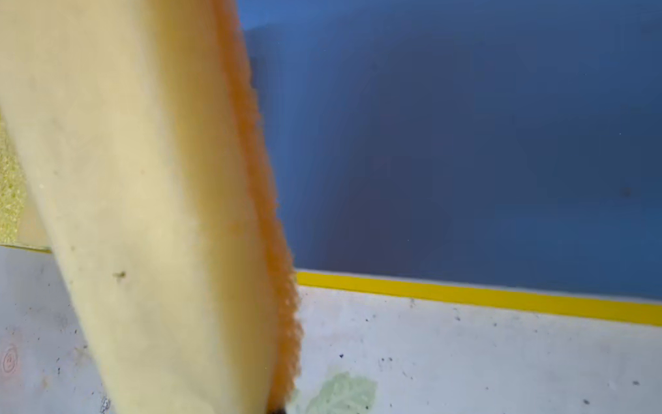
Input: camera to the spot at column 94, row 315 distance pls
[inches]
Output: ~4.2 in
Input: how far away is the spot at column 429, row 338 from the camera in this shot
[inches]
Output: ~11.2 in
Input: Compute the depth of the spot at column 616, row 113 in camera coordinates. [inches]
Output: ~5.5 in
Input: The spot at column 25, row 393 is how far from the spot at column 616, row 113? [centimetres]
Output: ~55.6 cm
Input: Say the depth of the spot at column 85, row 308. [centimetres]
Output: ~10.8 cm
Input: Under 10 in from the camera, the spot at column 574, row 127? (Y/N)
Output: Y
